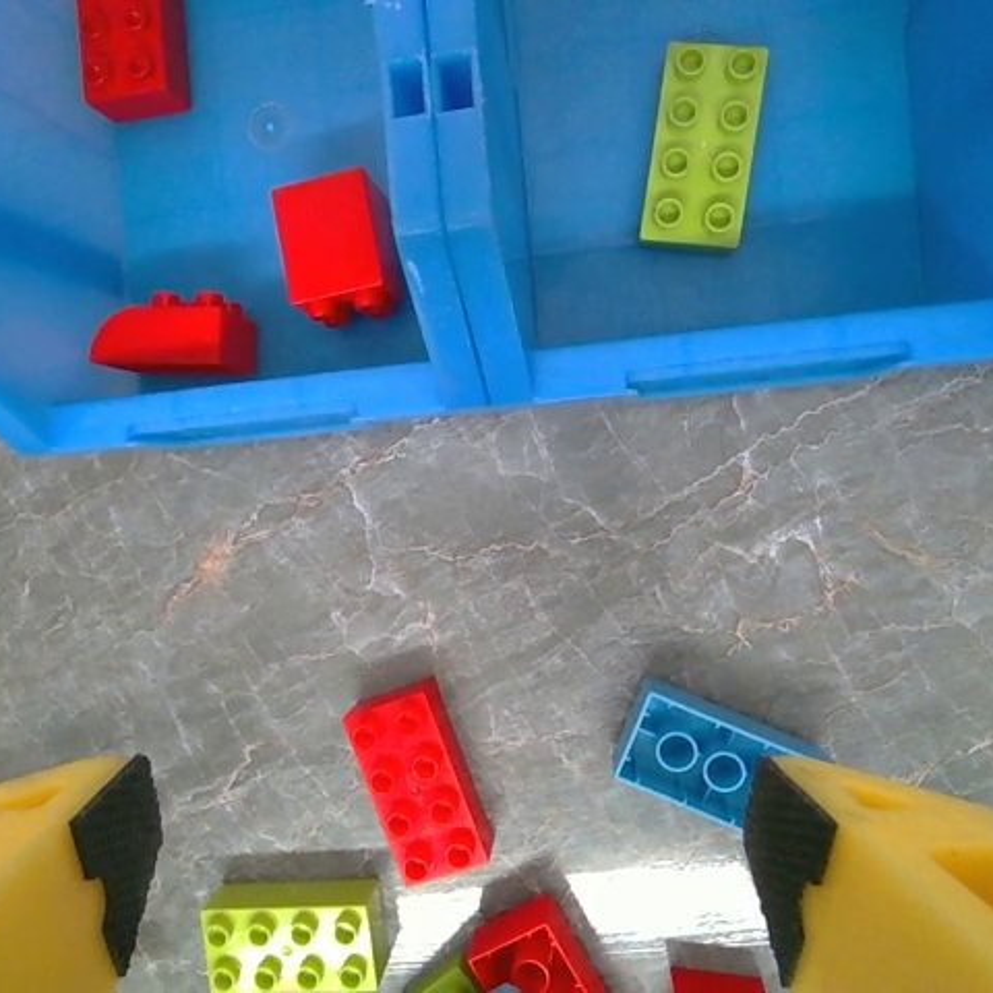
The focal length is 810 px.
Q1. Which way does the blue lego at (694, 754) have to go in the picture to reach the blue plastic bin at (923, 222)? Up or down?
A1. up

Q2. Gripper needs clearance from the blue plastic bin at (923, 222). Right or left?
A2. left

Q3. Would you say the gripper sits to the left of the blue lego at (694, 754)?
A3. yes

